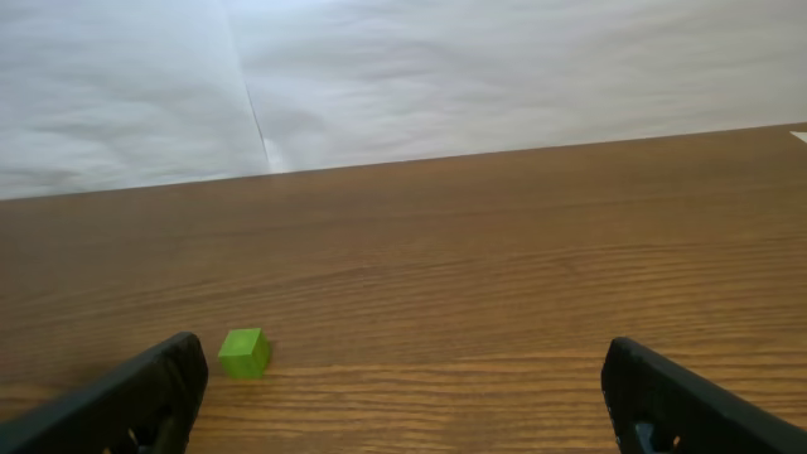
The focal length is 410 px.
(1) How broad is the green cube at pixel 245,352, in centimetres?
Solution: Roughly 3.9 cm.
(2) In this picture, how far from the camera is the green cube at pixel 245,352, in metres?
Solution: About 0.314 m.
